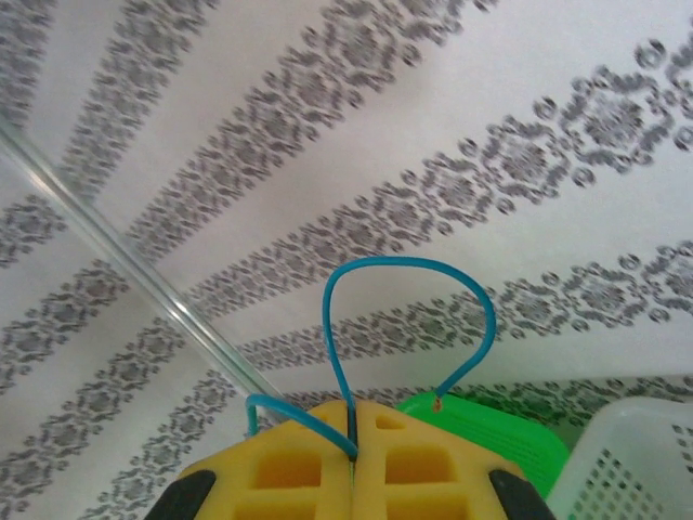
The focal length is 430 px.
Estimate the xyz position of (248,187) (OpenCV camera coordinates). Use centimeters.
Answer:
(-11.0, -8.6, 47.6)

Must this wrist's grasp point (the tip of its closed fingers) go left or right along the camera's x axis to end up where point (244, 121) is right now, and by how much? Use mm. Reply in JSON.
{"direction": "left", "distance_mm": 101}

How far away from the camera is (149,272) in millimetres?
723

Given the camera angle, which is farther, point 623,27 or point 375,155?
point 375,155

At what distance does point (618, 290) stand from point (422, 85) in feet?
0.724

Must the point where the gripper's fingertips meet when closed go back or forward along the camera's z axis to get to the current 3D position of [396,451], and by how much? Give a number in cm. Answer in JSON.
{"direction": "back", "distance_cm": 2.2}

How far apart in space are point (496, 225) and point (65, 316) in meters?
0.640

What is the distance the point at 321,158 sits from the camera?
1.308 ft

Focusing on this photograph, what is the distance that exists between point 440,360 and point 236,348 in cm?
41.4

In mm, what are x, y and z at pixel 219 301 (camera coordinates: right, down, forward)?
(-206, 60, 689)

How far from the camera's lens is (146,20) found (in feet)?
1.291

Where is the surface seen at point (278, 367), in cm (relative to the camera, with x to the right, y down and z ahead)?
(-11.9, 18.0, 74.3)

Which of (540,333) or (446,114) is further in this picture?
(540,333)

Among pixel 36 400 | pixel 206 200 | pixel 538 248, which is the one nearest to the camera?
pixel 538 248

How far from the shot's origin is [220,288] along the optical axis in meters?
0.662

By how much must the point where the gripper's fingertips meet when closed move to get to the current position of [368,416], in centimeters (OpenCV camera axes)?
(0.4, -0.6, -1.1)

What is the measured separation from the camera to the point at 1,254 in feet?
2.016

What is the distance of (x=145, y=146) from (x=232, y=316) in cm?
30.0

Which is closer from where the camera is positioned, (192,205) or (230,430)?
(192,205)

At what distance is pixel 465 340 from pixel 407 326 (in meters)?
0.068

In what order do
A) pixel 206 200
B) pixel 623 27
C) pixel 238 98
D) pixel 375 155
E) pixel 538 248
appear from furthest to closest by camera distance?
pixel 206 200, pixel 238 98, pixel 375 155, pixel 538 248, pixel 623 27

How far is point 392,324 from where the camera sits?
1.661 feet

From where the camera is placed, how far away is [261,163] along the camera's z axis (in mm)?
441

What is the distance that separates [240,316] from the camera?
2.255 feet

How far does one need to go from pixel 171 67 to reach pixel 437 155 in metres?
0.279

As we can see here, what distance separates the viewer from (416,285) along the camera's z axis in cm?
44.4

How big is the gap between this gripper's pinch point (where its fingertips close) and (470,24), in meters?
0.267
